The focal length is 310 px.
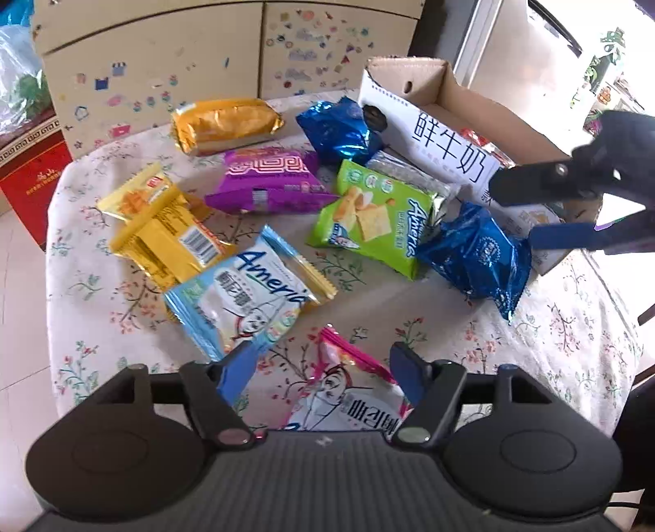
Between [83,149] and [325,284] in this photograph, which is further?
[83,149]

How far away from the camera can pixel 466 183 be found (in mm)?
269

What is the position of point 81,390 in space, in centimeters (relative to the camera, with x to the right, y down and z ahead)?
(-15.7, 7.5, 14.0)

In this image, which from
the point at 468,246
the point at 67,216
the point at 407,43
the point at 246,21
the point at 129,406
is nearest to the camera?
the point at 129,406

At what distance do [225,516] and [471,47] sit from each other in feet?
2.002

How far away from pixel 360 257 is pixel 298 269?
5.4cm

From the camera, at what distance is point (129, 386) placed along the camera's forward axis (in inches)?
2.97

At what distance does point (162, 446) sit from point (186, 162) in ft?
0.958

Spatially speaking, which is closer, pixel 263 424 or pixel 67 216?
pixel 263 424

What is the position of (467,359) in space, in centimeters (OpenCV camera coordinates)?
(10.1, 6.0, 19.3)

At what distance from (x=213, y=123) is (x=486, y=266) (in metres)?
0.271

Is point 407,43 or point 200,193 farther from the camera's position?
point 407,43

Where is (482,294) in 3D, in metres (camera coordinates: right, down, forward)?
(0.110, 0.014, 0.191)

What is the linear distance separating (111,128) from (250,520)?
0.414 meters

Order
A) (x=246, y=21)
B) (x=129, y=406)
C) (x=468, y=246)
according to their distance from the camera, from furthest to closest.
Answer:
(x=246, y=21) → (x=468, y=246) → (x=129, y=406)

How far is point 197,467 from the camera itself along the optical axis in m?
0.047

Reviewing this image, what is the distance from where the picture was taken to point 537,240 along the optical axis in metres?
0.169

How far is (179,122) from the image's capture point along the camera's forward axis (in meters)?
0.249

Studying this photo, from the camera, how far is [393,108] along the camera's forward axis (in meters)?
0.286

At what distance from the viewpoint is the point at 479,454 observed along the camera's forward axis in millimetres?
49

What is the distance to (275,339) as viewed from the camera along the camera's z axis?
0.563ft

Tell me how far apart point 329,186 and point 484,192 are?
0.149 metres

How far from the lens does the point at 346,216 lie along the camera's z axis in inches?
8.62
